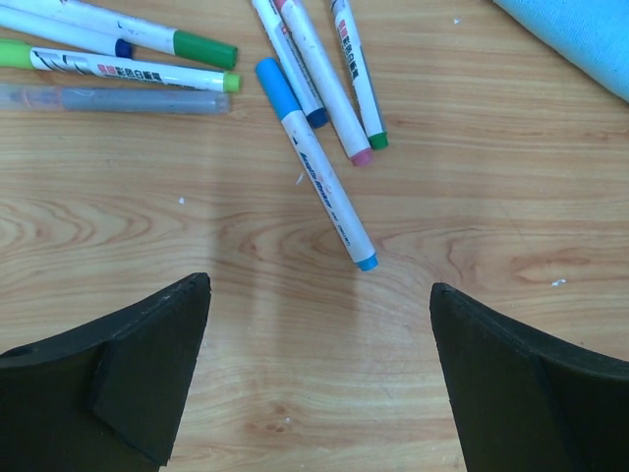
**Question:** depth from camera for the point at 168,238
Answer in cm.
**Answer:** 20.5 centimetres

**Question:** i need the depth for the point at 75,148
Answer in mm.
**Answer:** 198 millimetres

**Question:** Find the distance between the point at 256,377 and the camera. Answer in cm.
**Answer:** 21.3 centimetres

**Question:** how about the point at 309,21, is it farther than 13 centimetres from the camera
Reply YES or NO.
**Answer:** YES

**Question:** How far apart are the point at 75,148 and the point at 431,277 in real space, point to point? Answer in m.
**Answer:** 0.205 metres

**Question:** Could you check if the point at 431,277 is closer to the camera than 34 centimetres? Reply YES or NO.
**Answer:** YES

